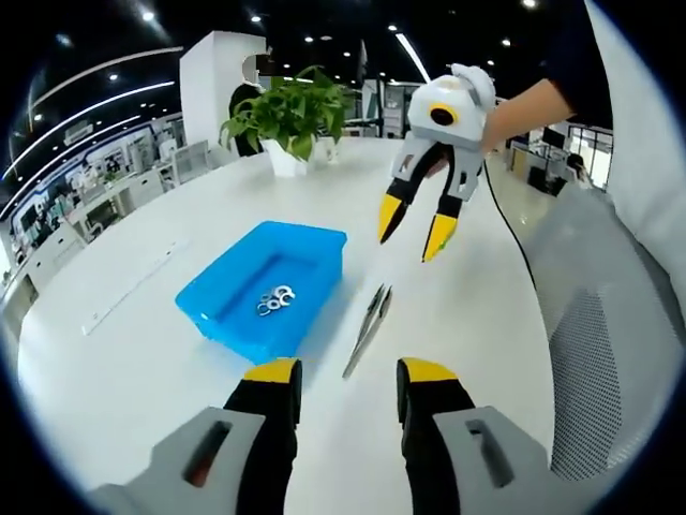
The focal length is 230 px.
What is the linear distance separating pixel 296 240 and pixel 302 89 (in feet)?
1.67

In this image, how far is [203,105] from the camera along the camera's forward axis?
2094mm

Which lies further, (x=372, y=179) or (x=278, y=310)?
(x=372, y=179)

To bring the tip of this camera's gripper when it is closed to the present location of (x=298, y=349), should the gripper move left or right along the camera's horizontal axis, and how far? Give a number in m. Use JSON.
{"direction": "left", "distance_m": 0.049}

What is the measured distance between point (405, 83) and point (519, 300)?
6.21 metres

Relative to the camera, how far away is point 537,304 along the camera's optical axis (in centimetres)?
21.6

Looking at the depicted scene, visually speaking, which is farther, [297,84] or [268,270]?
[297,84]

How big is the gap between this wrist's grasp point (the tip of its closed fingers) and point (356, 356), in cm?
7.7

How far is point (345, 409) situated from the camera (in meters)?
0.15

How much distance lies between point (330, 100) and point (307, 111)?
0.276 feet

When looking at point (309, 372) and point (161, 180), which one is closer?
point (309, 372)

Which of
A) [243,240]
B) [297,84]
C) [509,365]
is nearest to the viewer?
[509,365]

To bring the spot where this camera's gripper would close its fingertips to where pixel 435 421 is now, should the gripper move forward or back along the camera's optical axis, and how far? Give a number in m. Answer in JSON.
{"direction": "back", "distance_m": 0.060}

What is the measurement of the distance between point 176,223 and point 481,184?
2.995ft

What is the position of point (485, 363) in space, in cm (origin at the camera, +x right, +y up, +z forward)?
(12.9, -9.9, 16.7)

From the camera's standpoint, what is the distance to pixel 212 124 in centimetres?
222.1

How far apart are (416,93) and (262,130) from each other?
1.570 ft

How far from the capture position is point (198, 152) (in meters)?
1.88

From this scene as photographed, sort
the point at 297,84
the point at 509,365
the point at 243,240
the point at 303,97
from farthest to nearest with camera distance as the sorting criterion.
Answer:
the point at 297,84
the point at 303,97
the point at 243,240
the point at 509,365

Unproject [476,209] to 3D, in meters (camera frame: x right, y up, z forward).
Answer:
(0.296, 0.111, 0.452)

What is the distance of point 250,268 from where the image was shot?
0.879 feet

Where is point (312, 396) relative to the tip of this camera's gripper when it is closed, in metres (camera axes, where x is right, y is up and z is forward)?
(-0.032, -0.052, 0.040)

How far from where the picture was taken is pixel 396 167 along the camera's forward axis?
225 millimetres

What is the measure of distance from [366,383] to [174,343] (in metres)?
0.21

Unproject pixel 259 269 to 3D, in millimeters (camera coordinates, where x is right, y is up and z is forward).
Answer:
(-115, -16, 283)

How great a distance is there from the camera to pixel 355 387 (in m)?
0.16

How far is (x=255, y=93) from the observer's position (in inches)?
43.12
